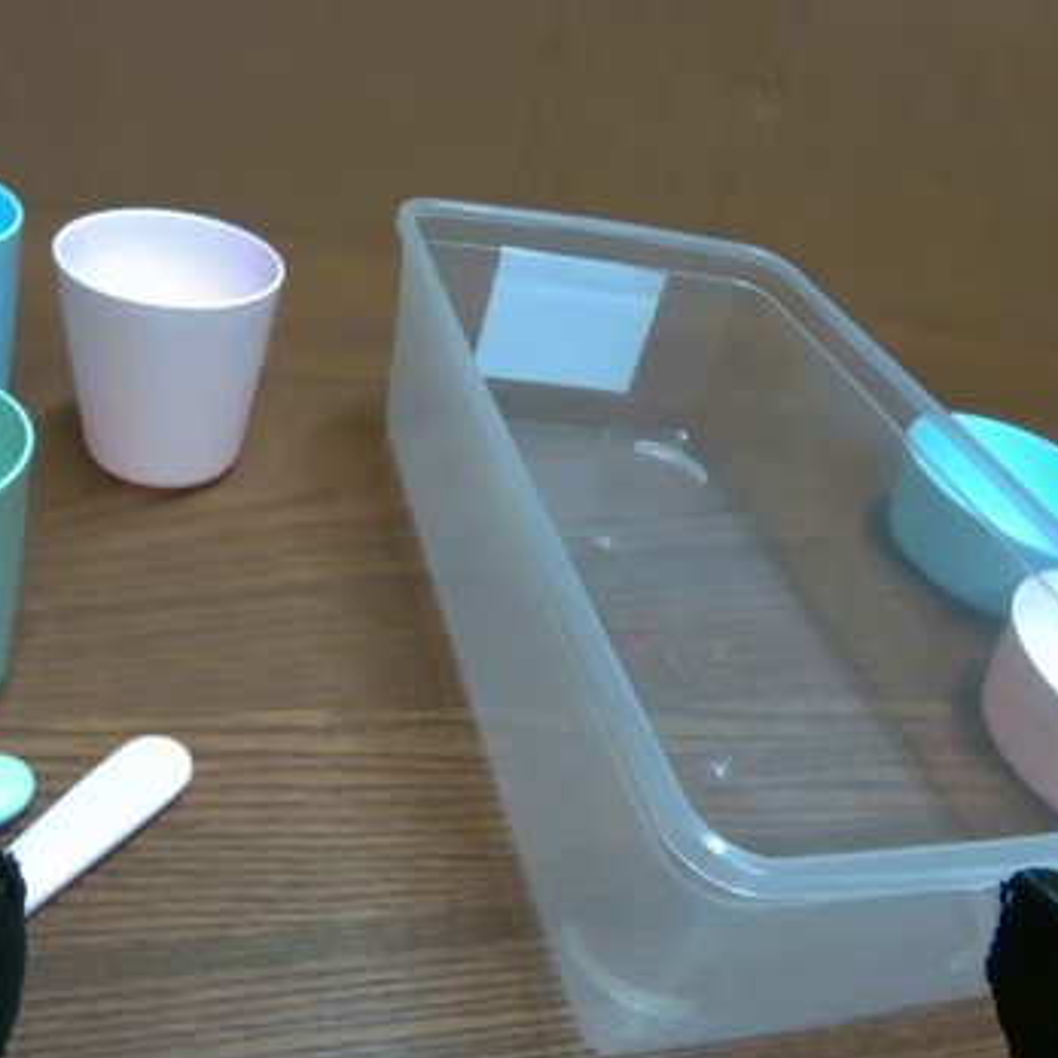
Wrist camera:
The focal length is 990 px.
**If a crop mistakenly cut the white cup out of the photo, which half was kept, left or right?
a) left b) right**
b

**Would a gripper starting at the right edge of the image have less or more risk of hitting the white cup than one at the left edge?
a) more b) less**
b

